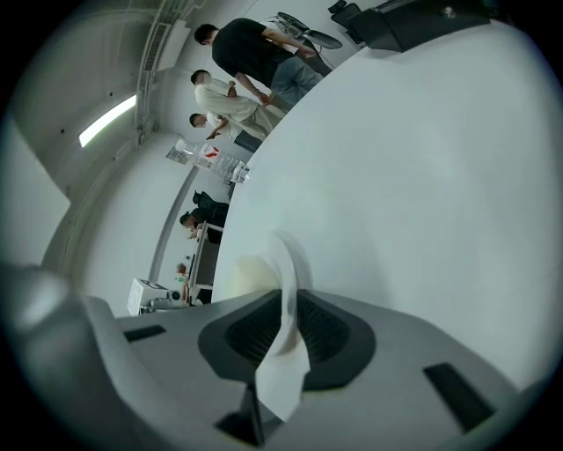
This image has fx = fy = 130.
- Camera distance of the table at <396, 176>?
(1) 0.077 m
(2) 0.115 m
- (1)
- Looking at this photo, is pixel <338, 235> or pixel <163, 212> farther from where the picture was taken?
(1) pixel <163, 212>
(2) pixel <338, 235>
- (1)
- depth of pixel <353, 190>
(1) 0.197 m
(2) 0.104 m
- (2)
